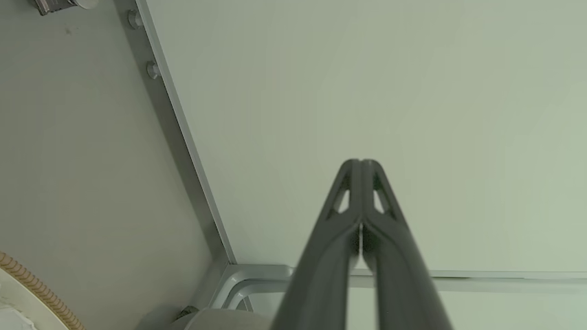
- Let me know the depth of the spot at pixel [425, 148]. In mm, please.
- Approximately 628 mm.
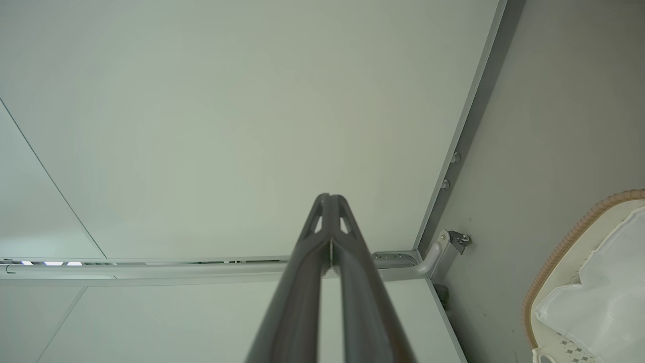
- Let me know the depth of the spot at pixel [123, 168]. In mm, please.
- Approximately 633 mm.
